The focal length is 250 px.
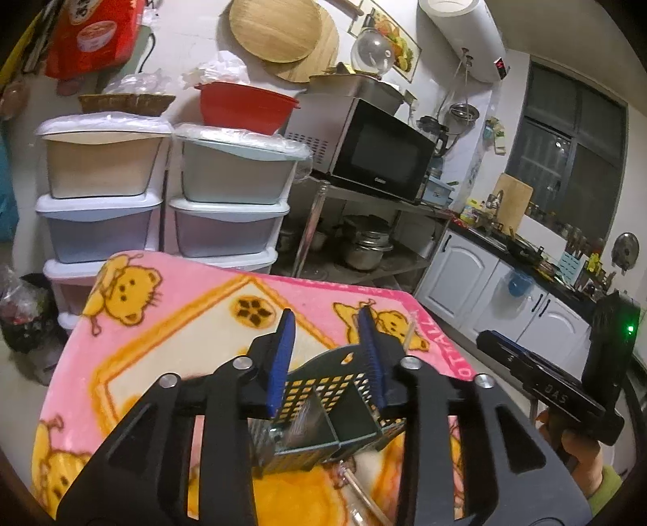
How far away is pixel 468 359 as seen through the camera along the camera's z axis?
140.6cm

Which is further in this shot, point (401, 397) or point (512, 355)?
point (512, 355)

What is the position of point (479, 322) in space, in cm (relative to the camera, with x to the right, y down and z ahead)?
(105.8, 43.7, 140.6)

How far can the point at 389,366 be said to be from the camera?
79 mm

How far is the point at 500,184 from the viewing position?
5.302 feet

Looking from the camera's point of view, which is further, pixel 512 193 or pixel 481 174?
pixel 481 174

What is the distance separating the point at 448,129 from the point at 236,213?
1.063 metres

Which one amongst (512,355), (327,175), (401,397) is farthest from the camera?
(327,175)

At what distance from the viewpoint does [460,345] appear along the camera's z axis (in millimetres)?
1517

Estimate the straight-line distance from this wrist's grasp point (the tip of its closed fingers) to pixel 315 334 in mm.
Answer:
343

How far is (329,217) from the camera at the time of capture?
1.263m

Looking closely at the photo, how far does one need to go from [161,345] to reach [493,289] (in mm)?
1684

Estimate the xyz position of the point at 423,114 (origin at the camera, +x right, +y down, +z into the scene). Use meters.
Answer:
(0.674, -0.967, 1.384)

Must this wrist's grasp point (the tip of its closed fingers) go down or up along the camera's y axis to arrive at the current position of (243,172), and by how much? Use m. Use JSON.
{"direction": "up", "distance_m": 0.236}

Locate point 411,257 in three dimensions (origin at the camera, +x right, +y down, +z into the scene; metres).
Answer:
(0.579, -0.005, 1.568)

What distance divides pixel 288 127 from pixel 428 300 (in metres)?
1.461

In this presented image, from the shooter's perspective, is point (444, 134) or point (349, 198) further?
point (444, 134)

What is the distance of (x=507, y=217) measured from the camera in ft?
5.157

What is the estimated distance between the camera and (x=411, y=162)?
32.17 inches

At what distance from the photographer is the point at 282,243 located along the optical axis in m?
1.004

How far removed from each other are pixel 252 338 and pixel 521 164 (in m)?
2.455

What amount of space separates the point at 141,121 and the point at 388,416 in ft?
1.915

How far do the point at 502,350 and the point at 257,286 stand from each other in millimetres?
476

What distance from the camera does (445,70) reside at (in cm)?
126.9

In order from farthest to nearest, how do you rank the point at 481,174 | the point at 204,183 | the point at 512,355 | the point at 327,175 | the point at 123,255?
1. the point at 481,174
2. the point at 327,175
3. the point at 204,183
4. the point at 123,255
5. the point at 512,355

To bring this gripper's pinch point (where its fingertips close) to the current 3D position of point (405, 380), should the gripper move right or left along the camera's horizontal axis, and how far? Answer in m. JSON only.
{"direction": "right", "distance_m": 0.028}

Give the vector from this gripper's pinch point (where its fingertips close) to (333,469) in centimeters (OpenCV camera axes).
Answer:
(1.2, 22.8, 9.7)
